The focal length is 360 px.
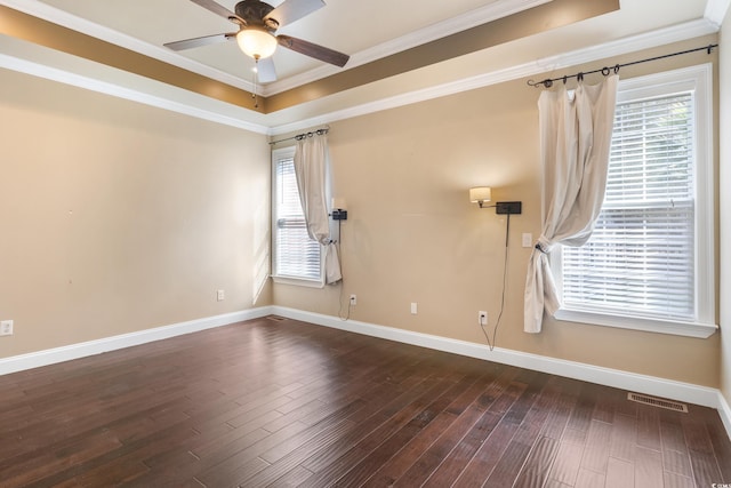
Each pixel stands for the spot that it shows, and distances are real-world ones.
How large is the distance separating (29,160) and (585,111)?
5.09m

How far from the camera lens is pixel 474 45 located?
3.12 metres

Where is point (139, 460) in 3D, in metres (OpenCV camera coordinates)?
(-1.29, 1.24, 2.04)

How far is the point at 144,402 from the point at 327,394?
1401 millimetres

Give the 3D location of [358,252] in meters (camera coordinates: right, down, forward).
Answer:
(-0.10, 0.10, 4.65)

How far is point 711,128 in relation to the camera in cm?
261

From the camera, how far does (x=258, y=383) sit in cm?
310

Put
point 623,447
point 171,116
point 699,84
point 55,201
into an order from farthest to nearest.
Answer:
point 171,116 → point 55,201 → point 699,84 → point 623,447

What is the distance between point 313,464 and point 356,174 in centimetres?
340

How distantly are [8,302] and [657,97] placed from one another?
5.91 metres

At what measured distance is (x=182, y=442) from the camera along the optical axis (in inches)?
87.0

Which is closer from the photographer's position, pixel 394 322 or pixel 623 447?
pixel 623 447

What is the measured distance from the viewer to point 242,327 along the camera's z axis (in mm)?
4910

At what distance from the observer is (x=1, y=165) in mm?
3256

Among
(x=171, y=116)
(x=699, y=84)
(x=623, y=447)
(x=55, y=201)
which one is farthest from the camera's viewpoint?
(x=171, y=116)

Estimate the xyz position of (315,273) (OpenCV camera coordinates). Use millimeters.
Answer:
(-719, 429, 5145)

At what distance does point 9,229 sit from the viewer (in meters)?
3.31

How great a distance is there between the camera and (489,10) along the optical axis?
2967 mm

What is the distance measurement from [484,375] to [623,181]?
2.05 meters

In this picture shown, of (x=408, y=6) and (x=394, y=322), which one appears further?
(x=394, y=322)

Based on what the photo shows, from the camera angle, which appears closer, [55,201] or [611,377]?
[611,377]

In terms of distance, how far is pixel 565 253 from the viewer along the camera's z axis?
3252mm

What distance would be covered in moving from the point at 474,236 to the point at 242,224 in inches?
132
